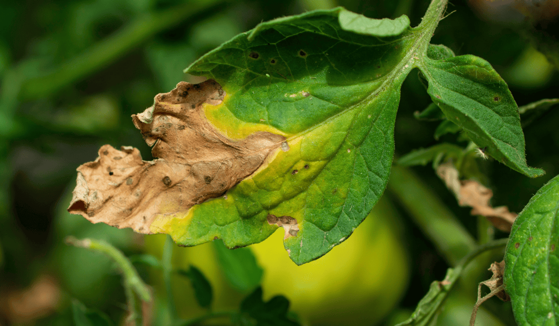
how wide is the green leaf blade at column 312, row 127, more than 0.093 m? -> no
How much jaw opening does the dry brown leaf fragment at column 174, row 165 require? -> ~0.019 m
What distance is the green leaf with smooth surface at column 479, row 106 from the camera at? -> ~0.103 m
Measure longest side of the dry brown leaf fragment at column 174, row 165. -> ~0.041 m
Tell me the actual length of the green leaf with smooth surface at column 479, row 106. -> ~0.028 m
